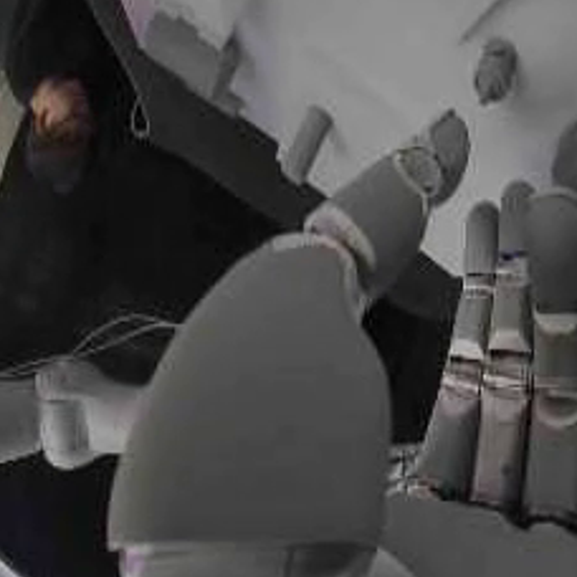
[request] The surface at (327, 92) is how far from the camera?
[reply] 18 centimeters
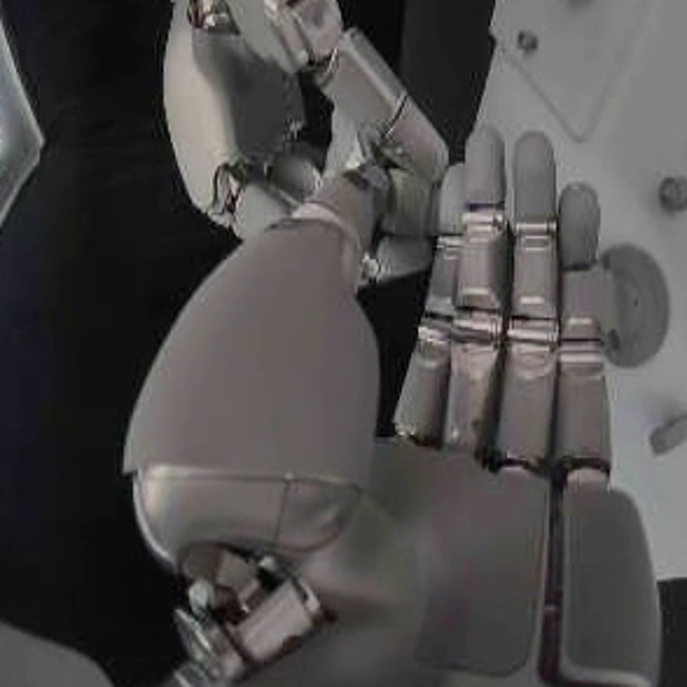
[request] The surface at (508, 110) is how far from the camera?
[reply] 23 centimeters
